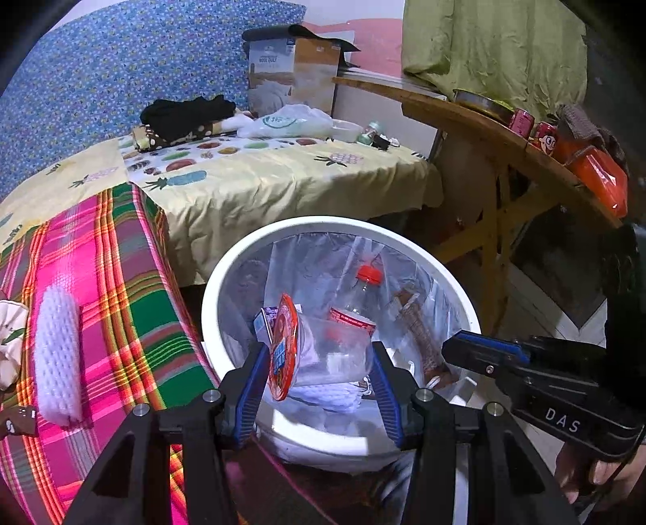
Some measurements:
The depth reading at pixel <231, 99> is one hundred five centimetres.
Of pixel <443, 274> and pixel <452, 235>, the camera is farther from pixel <452, 235>.
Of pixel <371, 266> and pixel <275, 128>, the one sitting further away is pixel <275, 128>.
